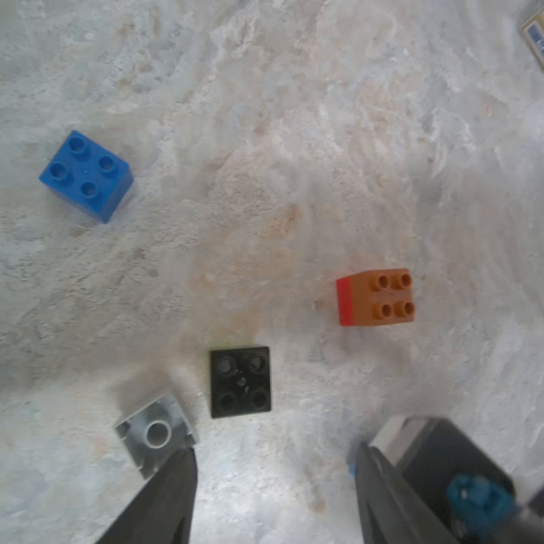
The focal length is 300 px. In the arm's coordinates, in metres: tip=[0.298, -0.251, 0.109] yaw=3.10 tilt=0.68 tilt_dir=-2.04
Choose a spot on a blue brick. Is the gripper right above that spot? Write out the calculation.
Blue brick: at (86, 174)
Where the gripper would land: (239, 410)
Offset right in the picture ≈ -0.079 m
Offset up in the picture ≈ 0.113 m
Picture right, in the arm's axes = (cos(yaw), sin(yaw)) = (cos(3.10), sin(3.10)) = (-0.999, 0.042)
Picture up, in the arm's axes = (-sin(yaw), cos(yaw)) = (-0.042, -0.999)
Move = offset right × picture right + offset up × picture up = -0.079 × (-0.999, 0.042) + 0.113 × (-0.042, -0.999) = (0.074, -0.116) m
Goal = tip + move = (0.298, -0.251) + (0.074, -0.116) = (0.372, -0.367) m
Distance to move = √(0.074² + (-0.116)²) = 0.138 m
Lined up (within 0.02 m)? 0.138 ≥ 0.02, so no
